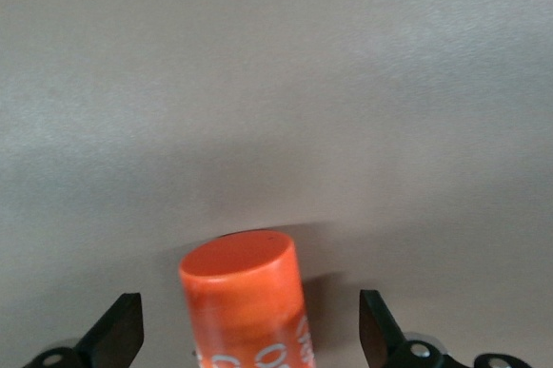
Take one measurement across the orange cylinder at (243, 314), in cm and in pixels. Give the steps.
Actual span ≈ 4.3 cm
Endpoints: (191, 323), (304, 304)
Span in the image = √((304 - 191)² + (323 - 304)²) = 115 px
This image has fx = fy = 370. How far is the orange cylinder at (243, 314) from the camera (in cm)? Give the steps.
Distance = focal length · actual span / span in the image = 370 · 4.3 / 115 = 13.8 cm
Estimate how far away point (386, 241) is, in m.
0.164
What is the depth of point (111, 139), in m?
0.163
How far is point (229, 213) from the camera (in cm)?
16.5
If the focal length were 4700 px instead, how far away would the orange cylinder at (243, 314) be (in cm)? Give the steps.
Distance = focal length · actual span / span in the image = 4700 · 4.3 / 115 = 175.7 cm
